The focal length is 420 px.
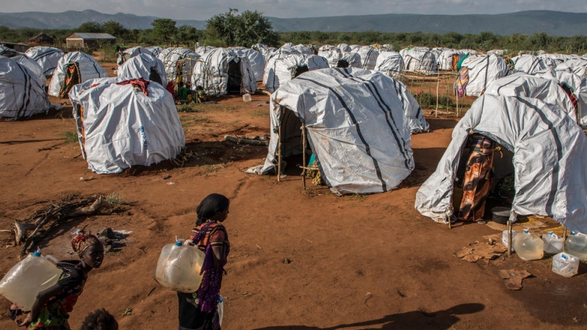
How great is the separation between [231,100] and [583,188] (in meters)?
16.3

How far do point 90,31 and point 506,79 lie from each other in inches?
2514

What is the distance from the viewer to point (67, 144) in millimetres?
12294

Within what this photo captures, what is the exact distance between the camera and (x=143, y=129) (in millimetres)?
9628

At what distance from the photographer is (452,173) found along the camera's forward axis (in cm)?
698

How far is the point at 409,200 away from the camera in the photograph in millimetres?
8059

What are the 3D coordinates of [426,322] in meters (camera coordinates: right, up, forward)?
(1.48, -1.74, 4.63)

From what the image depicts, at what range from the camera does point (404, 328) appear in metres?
4.55

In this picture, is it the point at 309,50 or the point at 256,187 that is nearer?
the point at 256,187

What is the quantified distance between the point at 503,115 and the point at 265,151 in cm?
652

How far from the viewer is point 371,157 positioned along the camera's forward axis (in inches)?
336

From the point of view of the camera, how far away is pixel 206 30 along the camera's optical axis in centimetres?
4340

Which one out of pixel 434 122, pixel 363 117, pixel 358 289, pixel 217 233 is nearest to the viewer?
pixel 217 233

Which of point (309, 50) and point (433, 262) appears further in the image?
point (309, 50)

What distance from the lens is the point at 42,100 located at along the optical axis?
53.3 feet

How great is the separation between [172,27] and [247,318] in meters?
49.2

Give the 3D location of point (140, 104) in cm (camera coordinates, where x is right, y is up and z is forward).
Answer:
(-350, 138, 975)

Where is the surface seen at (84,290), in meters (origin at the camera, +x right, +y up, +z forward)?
(-2.58, -1.55, 5.31)

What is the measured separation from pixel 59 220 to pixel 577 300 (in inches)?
302

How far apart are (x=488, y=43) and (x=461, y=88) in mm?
37403

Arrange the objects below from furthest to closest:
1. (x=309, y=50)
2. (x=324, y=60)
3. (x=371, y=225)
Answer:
(x=309, y=50), (x=324, y=60), (x=371, y=225)

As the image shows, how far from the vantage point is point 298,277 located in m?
5.60

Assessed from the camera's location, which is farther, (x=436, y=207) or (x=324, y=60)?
(x=324, y=60)
